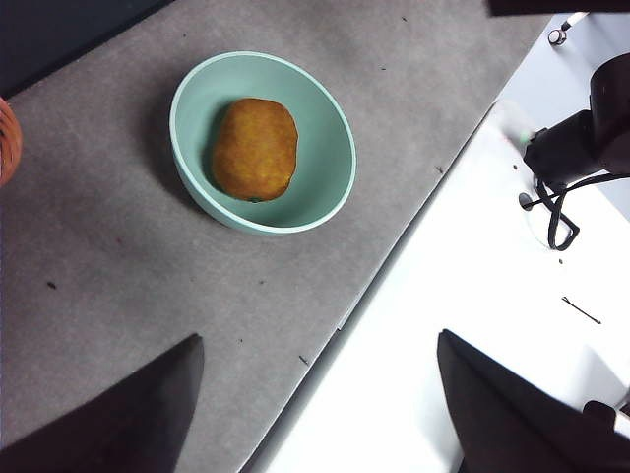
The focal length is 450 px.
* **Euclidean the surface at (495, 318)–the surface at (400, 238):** 11.3 cm
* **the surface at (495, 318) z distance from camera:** 39.4 cm
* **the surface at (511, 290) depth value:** 41.2 cm
